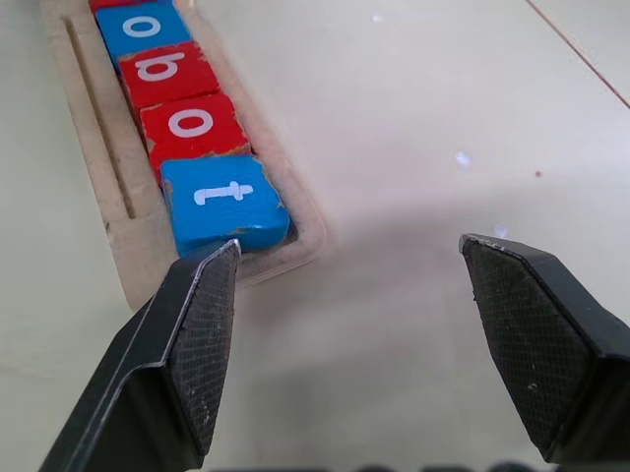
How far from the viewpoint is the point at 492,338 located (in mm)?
88

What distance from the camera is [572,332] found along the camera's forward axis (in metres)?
0.06

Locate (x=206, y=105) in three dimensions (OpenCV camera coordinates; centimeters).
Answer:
(-3.5, -4.4, 13.2)

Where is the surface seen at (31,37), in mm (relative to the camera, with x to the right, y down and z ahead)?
(-118, -84, 163)

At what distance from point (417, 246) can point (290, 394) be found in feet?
0.20

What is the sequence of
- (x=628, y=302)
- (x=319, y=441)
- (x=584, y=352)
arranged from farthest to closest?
1. (x=628, y=302)
2. (x=319, y=441)
3. (x=584, y=352)

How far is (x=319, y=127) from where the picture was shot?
15.0cm

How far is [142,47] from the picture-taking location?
0.15 meters

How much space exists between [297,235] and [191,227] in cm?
3.4

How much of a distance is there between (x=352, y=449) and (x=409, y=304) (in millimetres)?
43

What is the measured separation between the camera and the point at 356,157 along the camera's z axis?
144mm

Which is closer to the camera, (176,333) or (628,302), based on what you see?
(176,333)

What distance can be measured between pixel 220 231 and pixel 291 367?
4.1 centimetres

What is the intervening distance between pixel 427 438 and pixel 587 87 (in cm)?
17.7

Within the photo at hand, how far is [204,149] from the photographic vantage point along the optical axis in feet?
0.40

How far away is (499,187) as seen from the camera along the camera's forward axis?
0.14 metres

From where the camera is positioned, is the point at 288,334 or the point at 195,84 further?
the point at 195,84

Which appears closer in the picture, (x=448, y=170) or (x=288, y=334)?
(x=288, y=334)

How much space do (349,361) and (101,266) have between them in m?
0.08

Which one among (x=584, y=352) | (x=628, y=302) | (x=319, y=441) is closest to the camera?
(x=584, y=352)

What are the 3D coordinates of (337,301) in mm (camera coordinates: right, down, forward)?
(8, 19, 114)

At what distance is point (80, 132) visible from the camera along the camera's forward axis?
0.14 meters

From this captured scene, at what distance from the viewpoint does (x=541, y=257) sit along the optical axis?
76 millimetres
